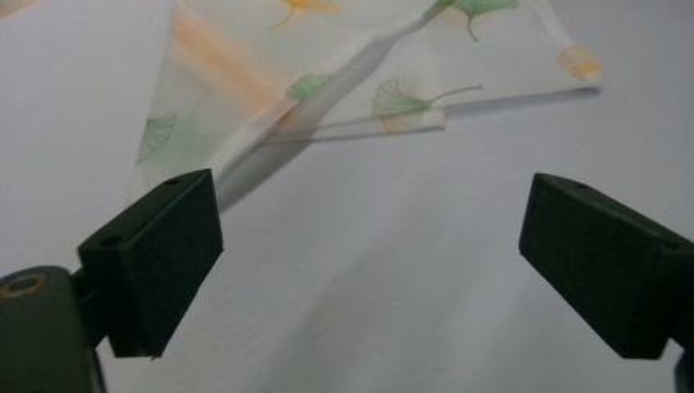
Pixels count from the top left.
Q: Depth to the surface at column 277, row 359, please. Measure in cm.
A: 15 cm
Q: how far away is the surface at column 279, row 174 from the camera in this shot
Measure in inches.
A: 8 in
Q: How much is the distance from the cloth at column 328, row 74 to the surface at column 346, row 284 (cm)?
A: 11 cm
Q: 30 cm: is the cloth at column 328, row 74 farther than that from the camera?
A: no
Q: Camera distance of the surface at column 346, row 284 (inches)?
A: 6 in
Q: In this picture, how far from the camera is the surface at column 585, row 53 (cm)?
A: 21 cm
